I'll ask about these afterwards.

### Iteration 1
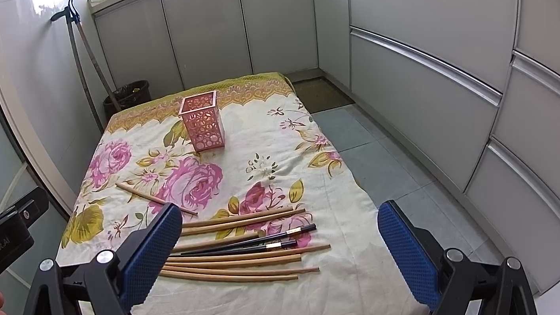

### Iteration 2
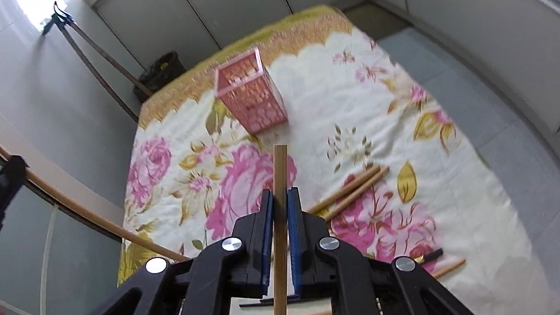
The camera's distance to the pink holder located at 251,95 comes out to 34 centimeters.
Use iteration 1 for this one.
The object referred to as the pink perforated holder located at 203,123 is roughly 13 centimeters long.
